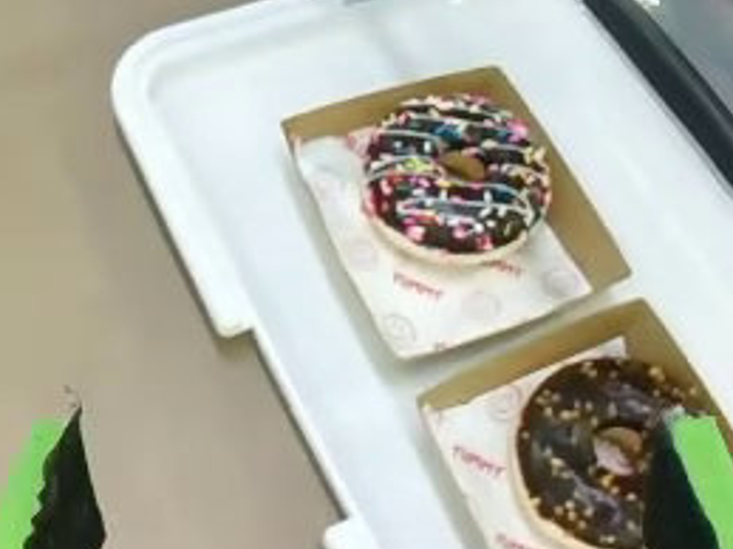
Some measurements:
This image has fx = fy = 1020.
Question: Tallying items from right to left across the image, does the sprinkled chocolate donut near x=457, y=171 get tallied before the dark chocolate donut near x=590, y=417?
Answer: no

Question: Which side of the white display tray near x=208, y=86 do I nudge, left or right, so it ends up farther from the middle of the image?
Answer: right

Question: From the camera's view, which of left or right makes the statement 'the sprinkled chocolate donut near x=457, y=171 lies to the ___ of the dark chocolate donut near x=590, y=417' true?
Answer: left

